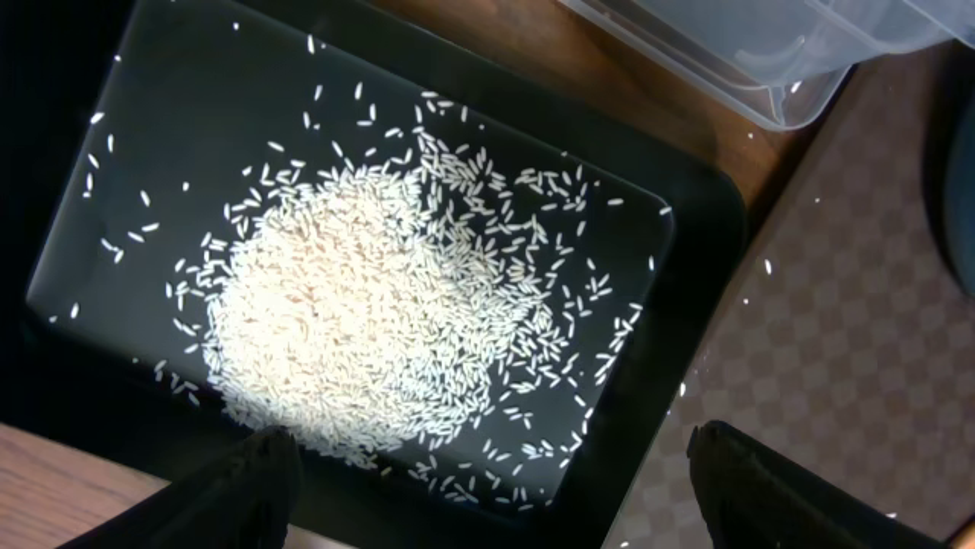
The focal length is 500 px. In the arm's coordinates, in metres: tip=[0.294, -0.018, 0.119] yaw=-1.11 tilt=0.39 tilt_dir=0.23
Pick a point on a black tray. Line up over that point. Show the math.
Black tray: at (86, 404)
Spot straight below the gripper: (462, 330)
Gap right in the picture ≈ -0.153 m
Gap up in the picture ≈ -0.028 m
Picture right, in the arm's axes = (cos(yaw), sin(yaw)) = (cos(-1.11), sin(-1.11)) = (0.445, -0.896)
Picture up, in the arm's axes = (-sin(yaw), cos(yaw)) = (0.896, 0.445)
Move = gap right * picture right + gap up * picture up = -0.153 * (0.445, -0.896) + (-0.028) * (0.896, 0.445) = (-0.093, 0.125) m
Target = tip + move = (0.294, -0.018) + (-0.093, 0.125) = (0.201, 0.107) m
Length of the move = sqrt((-0.093)^2 + 0.125^2) = 0.156 m
Already lined up (within 0.02 m)? 0.156 >= 0.02, so no
